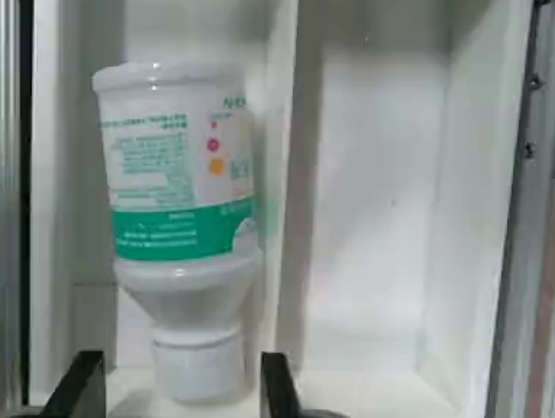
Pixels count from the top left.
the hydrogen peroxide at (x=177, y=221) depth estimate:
15.1 cm
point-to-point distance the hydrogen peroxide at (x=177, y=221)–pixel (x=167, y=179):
1.2 cm
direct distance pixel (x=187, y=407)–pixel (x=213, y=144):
8.2 cm
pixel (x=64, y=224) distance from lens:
16.1 cm
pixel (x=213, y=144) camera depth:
15.1 cm
